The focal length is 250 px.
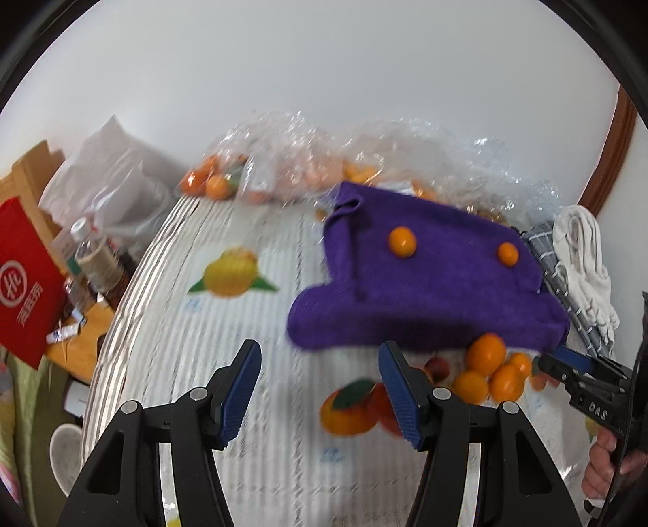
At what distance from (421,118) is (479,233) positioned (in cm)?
21.8

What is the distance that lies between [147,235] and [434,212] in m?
0.472

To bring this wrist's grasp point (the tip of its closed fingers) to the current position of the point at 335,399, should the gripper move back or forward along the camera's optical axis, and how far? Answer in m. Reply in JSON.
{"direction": "forward", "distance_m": 0.044}

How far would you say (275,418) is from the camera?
0.521ft

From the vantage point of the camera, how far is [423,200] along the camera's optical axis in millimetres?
327

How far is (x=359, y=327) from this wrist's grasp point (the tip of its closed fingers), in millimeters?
68

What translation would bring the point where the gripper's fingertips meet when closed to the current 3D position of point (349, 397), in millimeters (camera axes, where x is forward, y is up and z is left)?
(46, -54, -22)

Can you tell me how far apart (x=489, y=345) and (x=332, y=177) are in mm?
267

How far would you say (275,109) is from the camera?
13.12 inches

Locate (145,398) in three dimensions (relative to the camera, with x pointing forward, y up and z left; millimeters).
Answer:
(144, -91, 138)

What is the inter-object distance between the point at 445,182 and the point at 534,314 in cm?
24.9

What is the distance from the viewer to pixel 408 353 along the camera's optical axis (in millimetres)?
208

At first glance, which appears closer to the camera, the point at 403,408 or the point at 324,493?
the point at 403,408

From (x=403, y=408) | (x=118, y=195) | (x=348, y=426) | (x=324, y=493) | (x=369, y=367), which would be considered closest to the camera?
(x=403, y=408)

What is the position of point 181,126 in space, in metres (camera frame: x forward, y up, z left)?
(0.336, 0.283, 0.254)

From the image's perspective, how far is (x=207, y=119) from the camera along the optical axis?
335 millimetres

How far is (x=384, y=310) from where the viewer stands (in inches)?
7.46

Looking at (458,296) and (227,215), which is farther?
(227,215)

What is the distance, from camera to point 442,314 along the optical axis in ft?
0.639

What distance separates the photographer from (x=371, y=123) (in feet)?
1.112

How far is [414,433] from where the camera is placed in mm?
66

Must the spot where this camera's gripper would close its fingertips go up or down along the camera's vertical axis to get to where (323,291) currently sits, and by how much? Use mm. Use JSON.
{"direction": "up", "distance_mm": 27}

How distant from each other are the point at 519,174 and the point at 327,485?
0.628 metres

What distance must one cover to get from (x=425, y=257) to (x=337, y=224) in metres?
0.122

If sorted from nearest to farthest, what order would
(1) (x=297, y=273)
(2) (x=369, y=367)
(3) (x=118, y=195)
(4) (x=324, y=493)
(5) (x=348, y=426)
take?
(4) (x=324, y=493) < (5) (x=348, y=426) < (2) (x=369, y=367) < (1) (x=297, y=273) < (3) (x=118, y=195)

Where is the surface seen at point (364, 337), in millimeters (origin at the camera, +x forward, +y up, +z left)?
(199, -45, -36)

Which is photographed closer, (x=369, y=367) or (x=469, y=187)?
(x=369, y=367)
